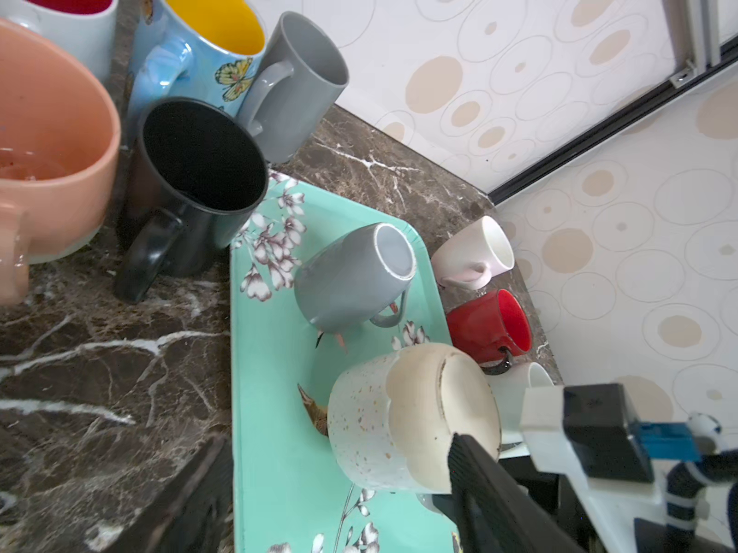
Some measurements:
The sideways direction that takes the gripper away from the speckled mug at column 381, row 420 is left.
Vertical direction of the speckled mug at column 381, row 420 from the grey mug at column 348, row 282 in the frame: down
